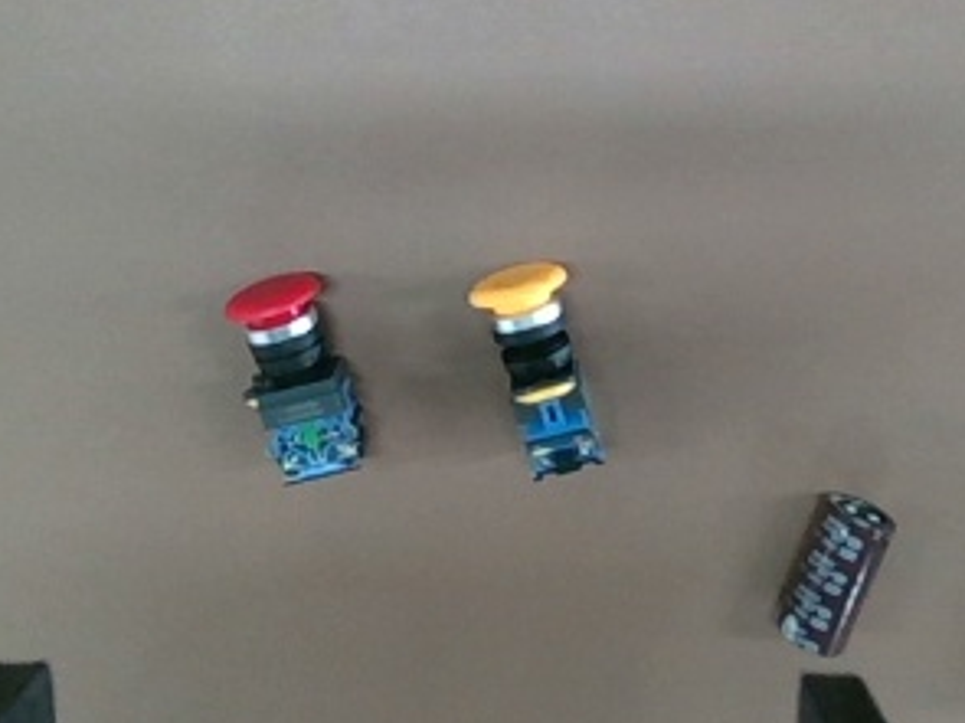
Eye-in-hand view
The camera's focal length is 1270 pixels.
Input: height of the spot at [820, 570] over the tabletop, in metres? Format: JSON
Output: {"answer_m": 0.021}
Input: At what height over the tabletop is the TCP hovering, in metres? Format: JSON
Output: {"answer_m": 0.348}
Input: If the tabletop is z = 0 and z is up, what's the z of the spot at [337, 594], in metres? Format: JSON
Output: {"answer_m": 0.000}
